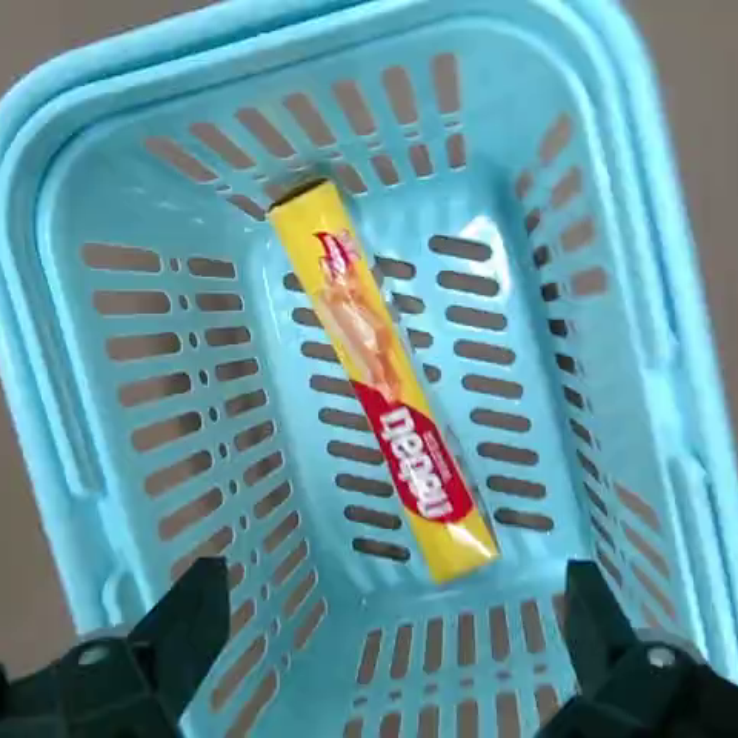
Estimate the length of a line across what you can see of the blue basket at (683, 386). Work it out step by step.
Actual size ≈ 23.6 cm
Edge pixels: (22, 448), (705, 296)
Apparent size = √((705 − 22)² + (448 − 296)²) = 700 px
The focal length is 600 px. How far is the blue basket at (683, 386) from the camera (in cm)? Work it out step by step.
Depth = focal length × actual size / apparent size = 600 × 23.6 / 700 = 20.2 cm
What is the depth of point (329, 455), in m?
0.385
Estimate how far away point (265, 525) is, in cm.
32.5
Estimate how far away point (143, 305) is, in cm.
26.5
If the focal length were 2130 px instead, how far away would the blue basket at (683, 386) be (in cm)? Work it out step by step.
Depth = focal length × actual size / apparent size = 2130 × 23.6 / 700 = 71.8 cm
